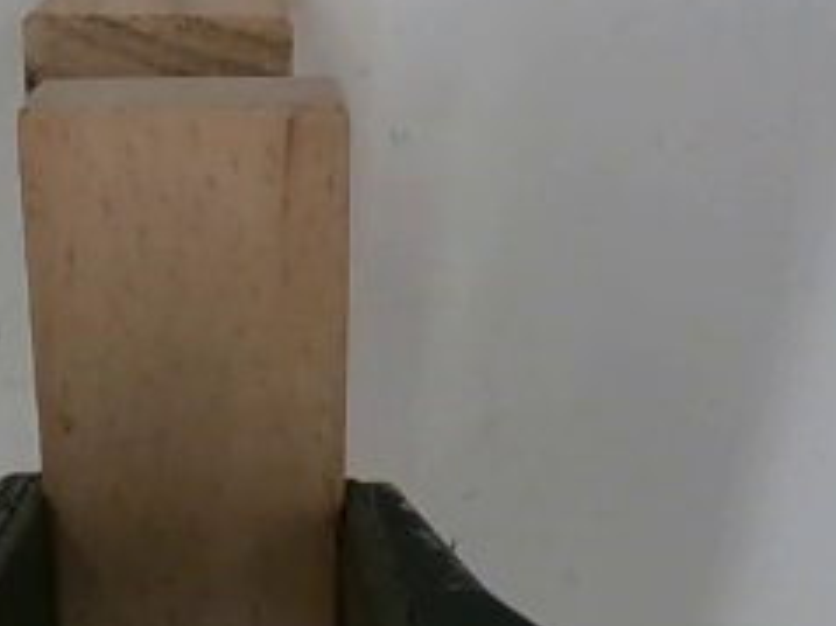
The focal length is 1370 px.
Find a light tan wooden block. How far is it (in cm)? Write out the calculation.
Pixel: (187, 201)
Edge pixels: (47, 484), (341, 484)
Size in pixels = 341 - 47 = 294 px
Physical size: about 2.9 cm
Distance from the camera = focal length * physical size / size in pixels = 1370 * 2.9 / 294 = 13.5 cm
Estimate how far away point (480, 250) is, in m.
0.22
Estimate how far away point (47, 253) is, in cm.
12.8
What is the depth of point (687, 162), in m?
0.21
